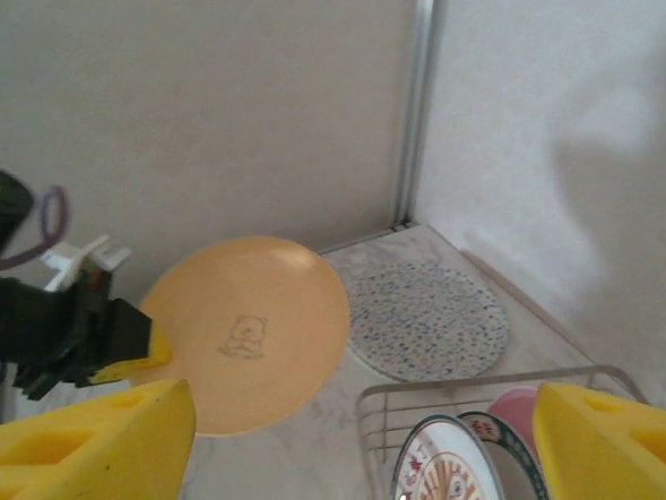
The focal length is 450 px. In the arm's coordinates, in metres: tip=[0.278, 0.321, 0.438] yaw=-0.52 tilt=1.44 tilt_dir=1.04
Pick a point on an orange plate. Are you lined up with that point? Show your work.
Orange plate: at (252, 312)
Where the gripper would land if lowered straight down: below the picture
Gap right in the picture ≈ -0.095 m
Gap up in the picture ≈ 0.263 m
Picture right, in the arm's axes = (cos(yaw), sin(yaw)) = (cos(-0.52), sin(-0.52)) = (0.868, -0.497)
Picture up, in the arm's axes = (-sin(yaw), cos(yaw)) = (0.497, 0.868)
Move = gap right × picture right + gap up × picture up = -0.095 × (0.868, -0.497) + 0.263 × (0.497, 0.868) = (0.048, 0.275) m
New position = tip + move = (0.278, 0.321) + (0.048, 0.275) = (0.326, 0.596) m
Length of the move = √(0.048² + 0.275²) = 0.279 m
Lined up (within 0.02 m)? 0.279 ≥ 0.02, so no
